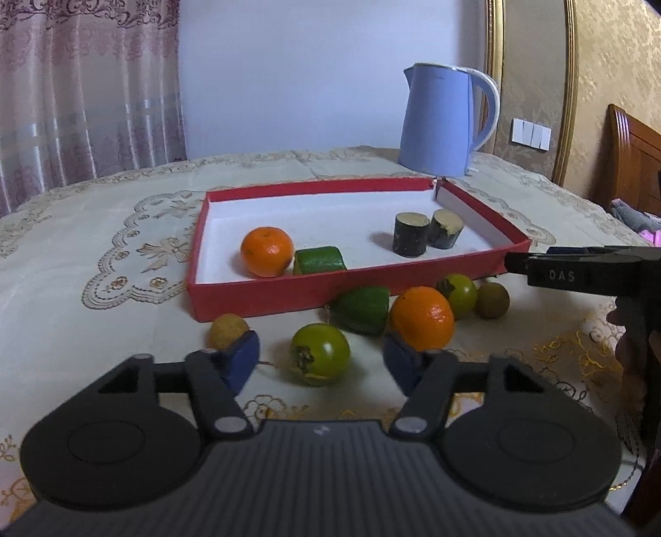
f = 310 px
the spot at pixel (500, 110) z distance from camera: 0.87 m
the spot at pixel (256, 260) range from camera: 0.24 m
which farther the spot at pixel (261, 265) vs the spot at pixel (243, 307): the spot at pixel (261, 265)
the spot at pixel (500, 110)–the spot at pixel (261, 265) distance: 1.07 m
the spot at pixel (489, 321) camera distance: 0.21 m
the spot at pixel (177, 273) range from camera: 0.26 m
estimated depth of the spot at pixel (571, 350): 0.17 m
